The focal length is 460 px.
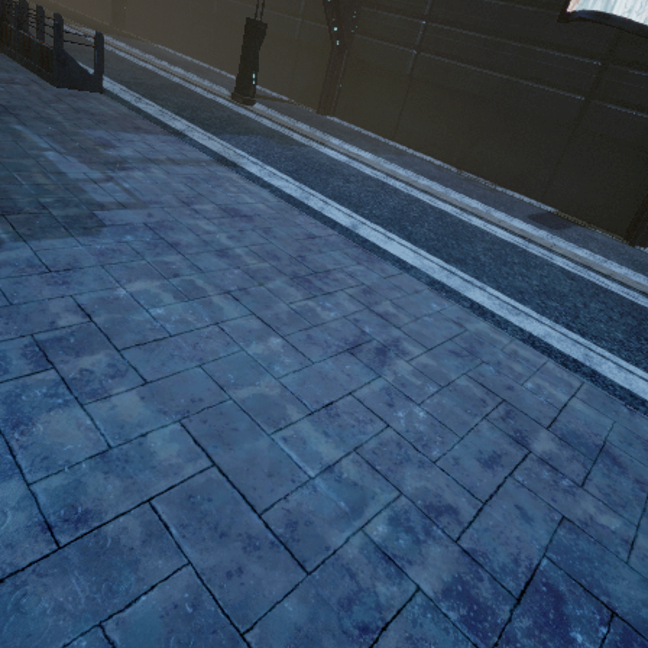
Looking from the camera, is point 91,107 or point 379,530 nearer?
point 379,530

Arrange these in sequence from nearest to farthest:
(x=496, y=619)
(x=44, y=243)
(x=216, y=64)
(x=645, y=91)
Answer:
(x=496, y=619), (x=44, y=243), (x=645, y=91), (x=216, y=64)

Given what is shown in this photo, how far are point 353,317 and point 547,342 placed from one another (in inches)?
97.7

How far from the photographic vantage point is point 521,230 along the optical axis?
9.81 m

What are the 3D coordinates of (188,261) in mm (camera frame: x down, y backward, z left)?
(-685, -4937, 1413)

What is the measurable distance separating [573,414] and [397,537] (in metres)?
2.46

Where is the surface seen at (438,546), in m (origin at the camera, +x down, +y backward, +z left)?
(1.28, -2.79, -0.68)

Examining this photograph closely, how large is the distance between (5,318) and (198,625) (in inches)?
102

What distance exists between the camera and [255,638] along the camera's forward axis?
2.19 meters

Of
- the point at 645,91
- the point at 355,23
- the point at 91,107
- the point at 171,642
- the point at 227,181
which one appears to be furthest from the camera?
the point at 355,23

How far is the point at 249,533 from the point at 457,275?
496cm

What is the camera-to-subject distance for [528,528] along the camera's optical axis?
3.05 meters

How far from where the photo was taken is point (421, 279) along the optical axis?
6094mm

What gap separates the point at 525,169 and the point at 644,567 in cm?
1323

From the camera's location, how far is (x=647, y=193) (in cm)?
1178

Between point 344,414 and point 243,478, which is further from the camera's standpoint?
point 344,414

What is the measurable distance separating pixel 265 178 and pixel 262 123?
18.2ft

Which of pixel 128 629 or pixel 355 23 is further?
pixel 355 23

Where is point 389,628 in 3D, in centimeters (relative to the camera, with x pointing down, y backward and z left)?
(145, -235, -33)

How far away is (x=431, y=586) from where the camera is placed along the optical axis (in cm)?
257

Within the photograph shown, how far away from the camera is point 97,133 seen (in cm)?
796

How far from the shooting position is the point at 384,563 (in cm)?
262

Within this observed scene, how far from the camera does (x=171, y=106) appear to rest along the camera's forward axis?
11.6 m
